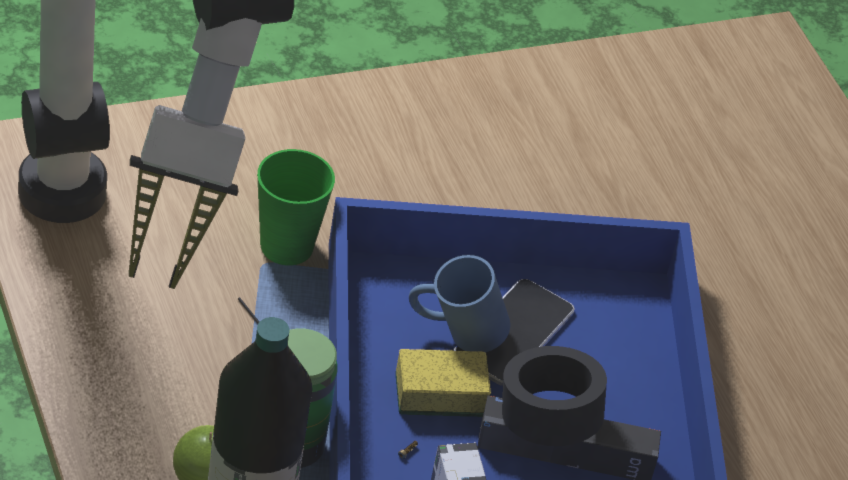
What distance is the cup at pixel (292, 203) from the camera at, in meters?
About 2.72 m from the camera.

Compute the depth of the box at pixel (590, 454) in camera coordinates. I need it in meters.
I'd estimate 2.63 m.

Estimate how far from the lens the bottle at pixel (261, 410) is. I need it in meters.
Roughly 2.33 m.

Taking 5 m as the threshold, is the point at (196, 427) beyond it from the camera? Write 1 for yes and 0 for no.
0

